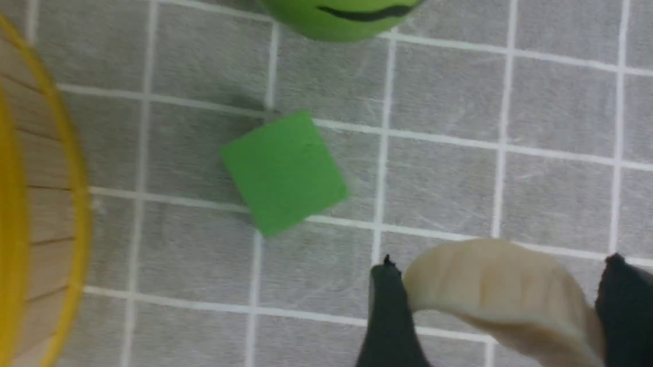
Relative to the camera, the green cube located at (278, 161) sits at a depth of 7 inches.
